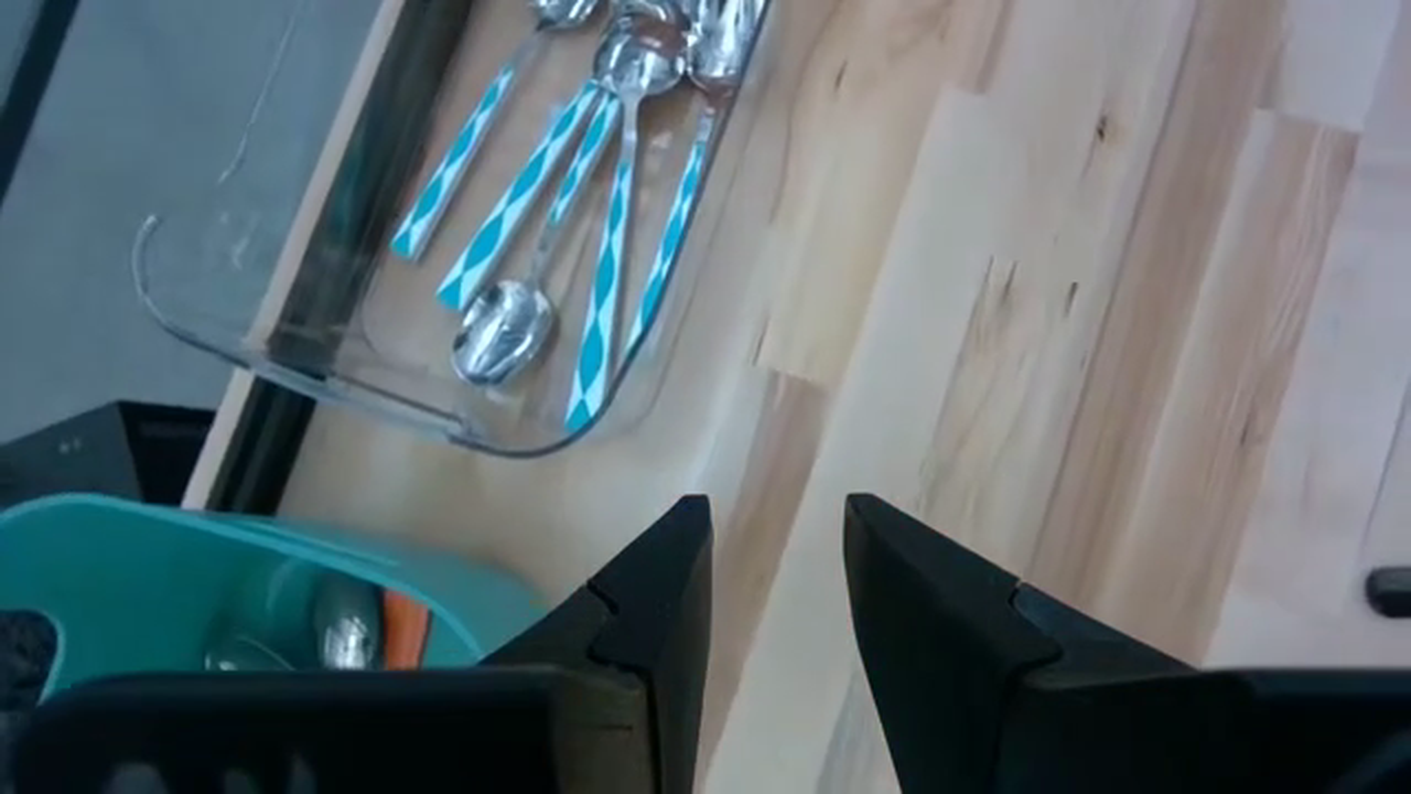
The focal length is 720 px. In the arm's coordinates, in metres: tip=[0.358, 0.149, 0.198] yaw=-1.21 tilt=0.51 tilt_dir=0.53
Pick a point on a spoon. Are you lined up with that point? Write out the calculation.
Spoon: pixel (640, 65)
Spot straight below the gripper: (782, 520)
Error right in the picture ≈ -0.059 m
Error up in the picture ≈ 0.200 m
Picture right, in the arm's axes = (cos(yaw), sin(yaw)) = (cos(-1.21), sin(-1.21)) = (0.353, -0.936)
Picture up, in the arm's axes = (-sin(yaw), cos(yaw)) = (0.936, 0.353)
Move = error right × picture right + error up × picture up = -0.059 × (0.353, -0.936) + 0.200 × (0.936, 0.353) = (0.166, 0.126) m
New position = tip + move = (0.358, 0.149) + (0.166, 0.126) = (0.524, 0.275) m
Distance to move = √(0.166² + 0.126²) = 0.208 m
Lined up (within 0.02 m)? 0.208 ≥ 0.02, so no
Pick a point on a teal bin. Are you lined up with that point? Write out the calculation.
Teal bin: pixel (148, 576)
Spot straight below the gripper: (782, 520)
Error right in the picture ≈ -0.236 m
Error up in the picture ≈ -0.021 m
Picture right, in the arm's axes = (cos(yaw), sin(yaw)) = (cos(-1.21), sin(-1.21)) = (0.353, -0.936)
Picture up, in the arm's axes = (-sin(yaw), cos(yaw)) = (0.936, 0.353)
Move = error right × picture right + error up × picture up = -0.236 × (0.353, -0.936) + (-0.021) × (0.936, 0.353) = (-0.103, 0.213) m
New position = tip + move = (0.358, 0.149) + (-0.103, 0.213) = (0.255, 0.362) m
Distance to move = √((-0.103)² + 0.213²) = 0.237 m
Lined up (within 0.02 m)? 0.237 ≥ 0.02, so no
